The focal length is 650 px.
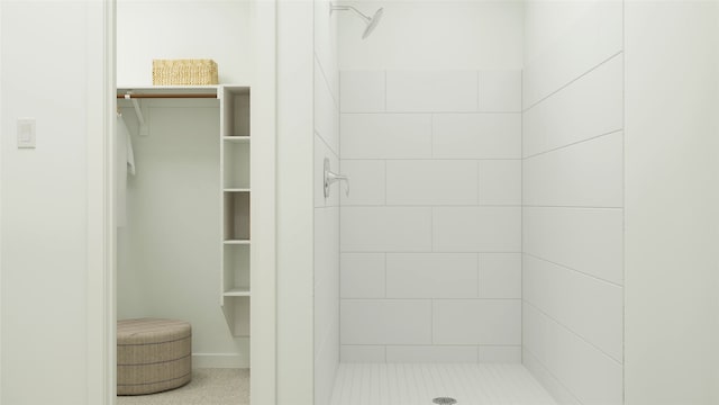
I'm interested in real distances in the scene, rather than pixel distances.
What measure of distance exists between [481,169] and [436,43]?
2.40 feet

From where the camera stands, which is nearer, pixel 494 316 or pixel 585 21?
pixel 585 21

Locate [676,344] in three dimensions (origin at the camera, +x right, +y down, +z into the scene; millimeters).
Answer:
(979, 438, 2016)

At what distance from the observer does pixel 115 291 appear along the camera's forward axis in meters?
2.01

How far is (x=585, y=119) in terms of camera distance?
2484 mm

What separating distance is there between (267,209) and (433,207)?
162cm

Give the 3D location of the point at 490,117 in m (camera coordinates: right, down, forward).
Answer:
(0.71, -0.46, 3.54)

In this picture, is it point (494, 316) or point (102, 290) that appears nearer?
point (102, 290)

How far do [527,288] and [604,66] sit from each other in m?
1.47

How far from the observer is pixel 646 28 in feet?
6.69

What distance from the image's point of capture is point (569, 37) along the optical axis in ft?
8.87

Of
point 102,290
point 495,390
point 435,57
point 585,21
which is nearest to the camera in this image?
point 102,290

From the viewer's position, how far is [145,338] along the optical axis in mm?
3502

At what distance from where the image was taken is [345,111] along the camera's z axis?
11.6 ft

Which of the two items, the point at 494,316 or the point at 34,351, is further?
the point at 494,316

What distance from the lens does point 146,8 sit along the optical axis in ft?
13.2

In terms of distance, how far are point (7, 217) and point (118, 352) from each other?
67.0 inches

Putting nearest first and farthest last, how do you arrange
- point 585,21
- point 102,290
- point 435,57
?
point 102,290 → point 585,21 → point 435,57

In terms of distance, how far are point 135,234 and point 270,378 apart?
2321mm

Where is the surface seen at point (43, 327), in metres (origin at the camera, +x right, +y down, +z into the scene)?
(-0.95, 0.38, 1.96)

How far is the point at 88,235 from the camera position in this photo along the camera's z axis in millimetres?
1952

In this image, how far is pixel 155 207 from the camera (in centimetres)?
407

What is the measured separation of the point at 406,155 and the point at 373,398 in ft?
4.29
